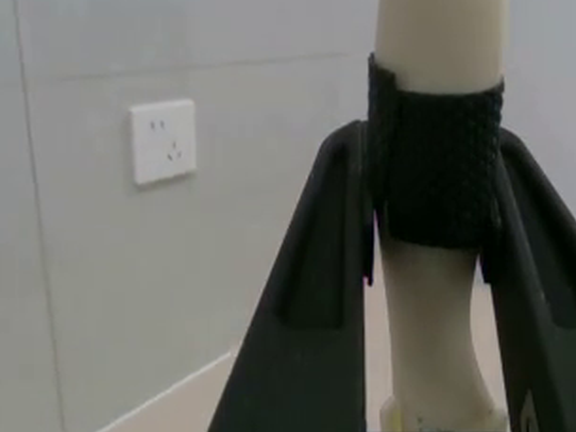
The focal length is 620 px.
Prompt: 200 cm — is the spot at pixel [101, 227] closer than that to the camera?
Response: yep

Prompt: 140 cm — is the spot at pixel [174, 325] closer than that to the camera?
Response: yep

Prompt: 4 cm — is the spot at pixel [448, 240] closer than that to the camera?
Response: nope

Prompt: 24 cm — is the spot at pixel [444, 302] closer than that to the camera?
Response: yep

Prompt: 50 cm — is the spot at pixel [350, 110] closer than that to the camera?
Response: nope

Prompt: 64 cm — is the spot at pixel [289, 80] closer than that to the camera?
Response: nope

